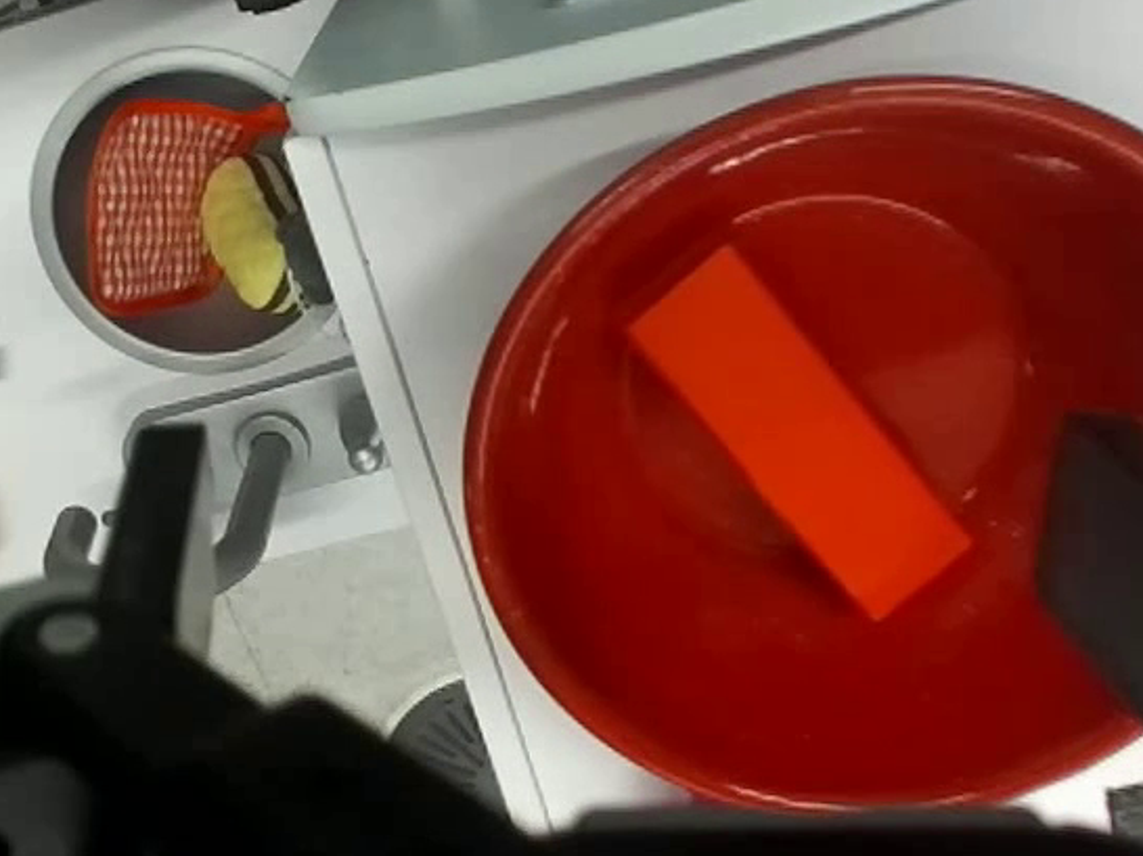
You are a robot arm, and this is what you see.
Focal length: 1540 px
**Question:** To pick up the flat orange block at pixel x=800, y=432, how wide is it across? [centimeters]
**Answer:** ~2.9 cm

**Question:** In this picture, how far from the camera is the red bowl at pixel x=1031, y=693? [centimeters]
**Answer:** ~32.7 cm

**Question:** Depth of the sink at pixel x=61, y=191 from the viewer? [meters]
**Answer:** ~0.745 m

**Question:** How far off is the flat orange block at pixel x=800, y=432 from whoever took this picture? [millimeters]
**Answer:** ~329 mm

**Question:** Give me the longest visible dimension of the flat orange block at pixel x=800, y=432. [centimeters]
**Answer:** ~8.9 cm

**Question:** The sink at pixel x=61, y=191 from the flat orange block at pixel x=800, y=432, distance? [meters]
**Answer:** ~0.487 m

